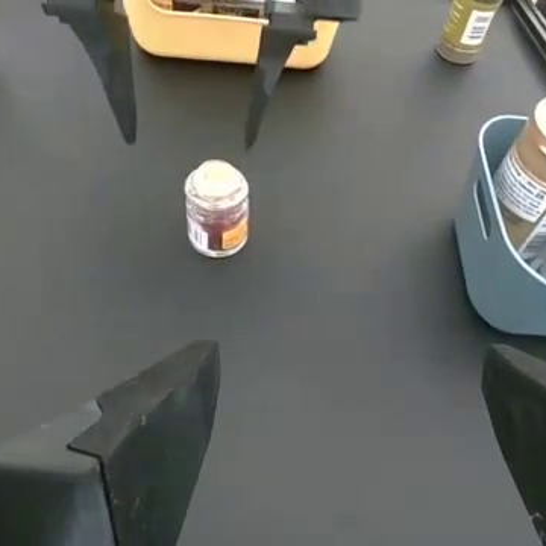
Operator: How far is the jar from the end of the gripper fingers?
a) 0.449 meters b) 0.211 meters c) 0.046 meters d) 0.099 meters
Robot: b
